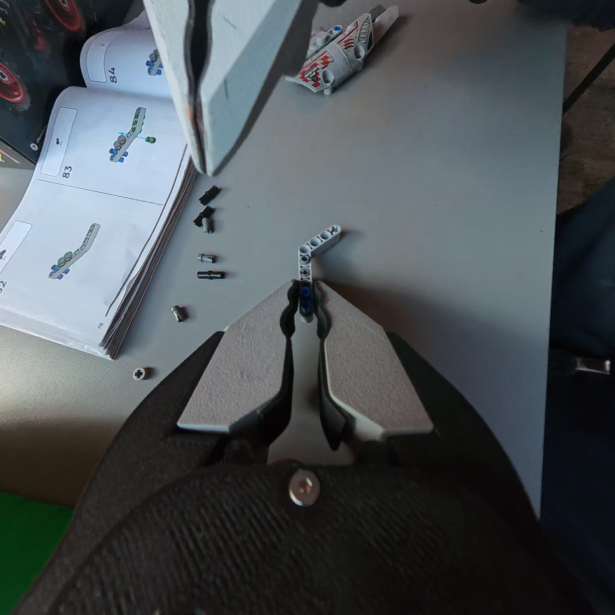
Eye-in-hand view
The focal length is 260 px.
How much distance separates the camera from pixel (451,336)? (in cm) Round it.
14
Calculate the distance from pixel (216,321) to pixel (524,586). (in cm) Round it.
15
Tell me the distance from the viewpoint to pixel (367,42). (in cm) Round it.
19
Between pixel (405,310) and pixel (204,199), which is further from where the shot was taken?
pixel (204,199)
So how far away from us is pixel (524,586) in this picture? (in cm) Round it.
4
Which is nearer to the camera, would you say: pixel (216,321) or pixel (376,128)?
pixel (216,321)
